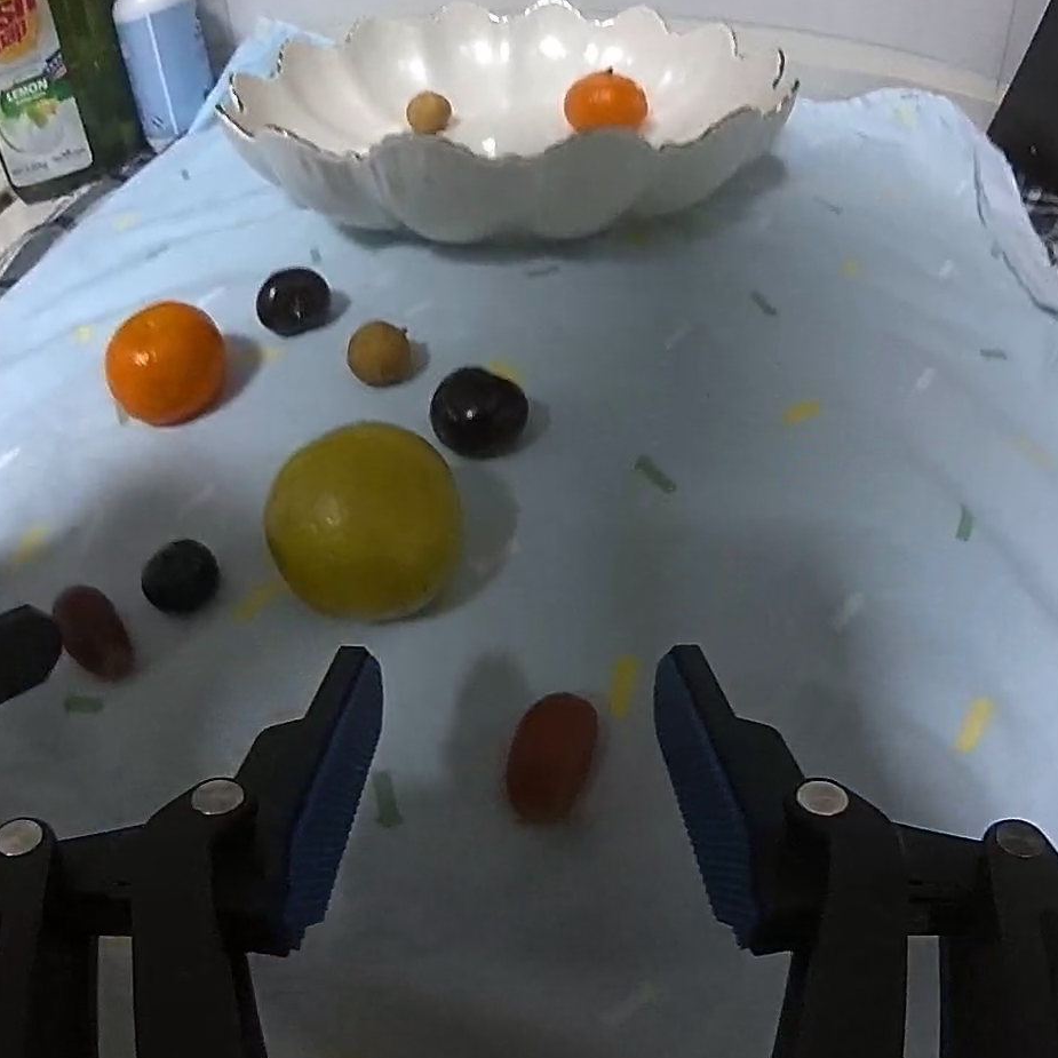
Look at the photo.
> Test: the yellow fruit at (x=365, y=517) width greater than 11 centimetres? Reply YES or NO.
NO
> Not the length, the width: how wide is the dark blueberry at (x=479, y=410) in cm?
Best guess: 2.8 centimetres.
> Is the orange fruit at (x=167, y=358) or the yellow fruit at (x=365, y=517) the nearer one?
The yellow fruit is in front.
